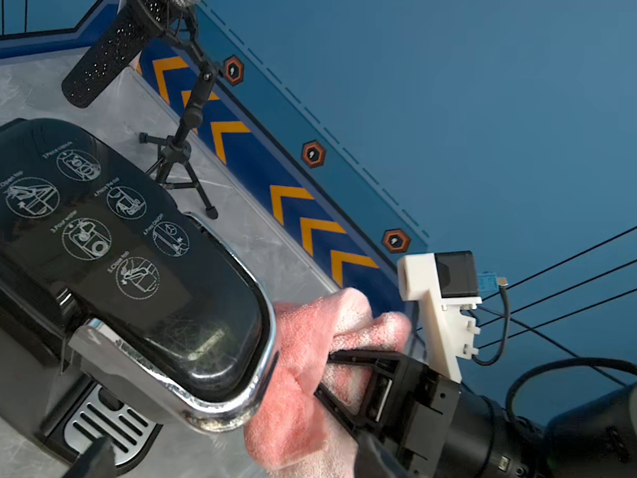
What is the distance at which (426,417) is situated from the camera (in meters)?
0.230

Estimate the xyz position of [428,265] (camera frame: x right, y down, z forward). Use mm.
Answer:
(77, 19, 285)

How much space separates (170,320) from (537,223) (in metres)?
0.543

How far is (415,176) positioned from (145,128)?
1.434ft

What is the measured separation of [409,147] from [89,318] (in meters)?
0.517

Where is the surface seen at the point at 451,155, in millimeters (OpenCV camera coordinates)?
(179, -109, 563)

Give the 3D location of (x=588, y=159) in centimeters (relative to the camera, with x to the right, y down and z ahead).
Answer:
(31.2, -8.8, 51.6)

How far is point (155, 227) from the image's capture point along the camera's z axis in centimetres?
18.4

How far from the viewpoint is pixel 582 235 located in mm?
553

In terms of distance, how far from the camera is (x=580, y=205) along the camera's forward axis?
1.771 ft

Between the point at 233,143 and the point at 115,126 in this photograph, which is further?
the point at 233,143

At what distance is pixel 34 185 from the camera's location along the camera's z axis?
153 millimetres

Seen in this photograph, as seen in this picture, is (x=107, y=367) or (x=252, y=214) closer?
(x=107, y=367)

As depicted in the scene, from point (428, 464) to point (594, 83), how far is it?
0.451m

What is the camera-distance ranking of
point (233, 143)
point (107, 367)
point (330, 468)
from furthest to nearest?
point (233, 143), point (330, 468), point (107, 367)

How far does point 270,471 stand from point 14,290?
208 millimetres

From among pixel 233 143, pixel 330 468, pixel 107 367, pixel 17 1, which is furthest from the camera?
pixel 233 143

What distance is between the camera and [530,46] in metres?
0.486

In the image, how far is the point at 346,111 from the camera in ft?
1.921

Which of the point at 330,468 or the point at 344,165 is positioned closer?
the point at 330,468

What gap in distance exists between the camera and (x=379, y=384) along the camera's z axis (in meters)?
0.256

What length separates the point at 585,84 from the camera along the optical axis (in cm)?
48.7

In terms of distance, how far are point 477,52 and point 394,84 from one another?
99 mm
